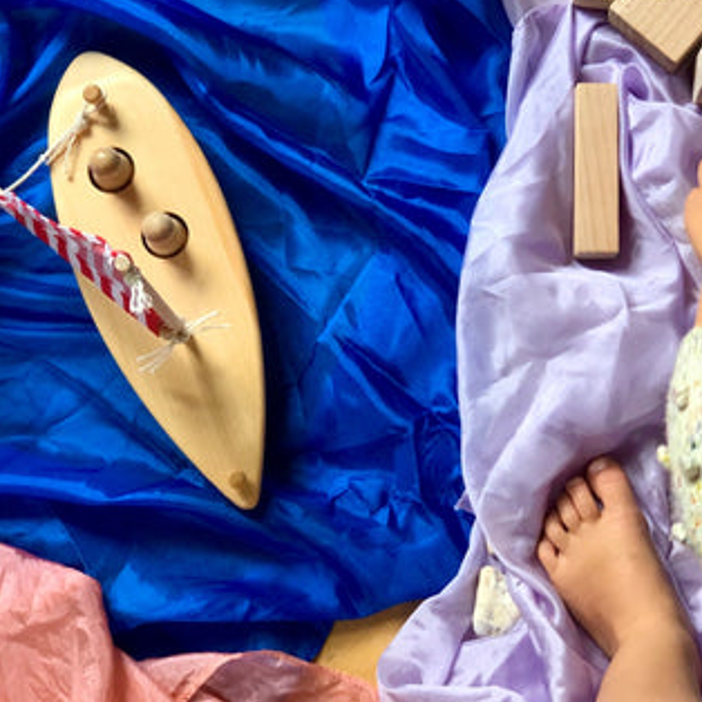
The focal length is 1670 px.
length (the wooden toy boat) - 14 in
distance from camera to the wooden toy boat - 47 in
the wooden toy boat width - 5 in
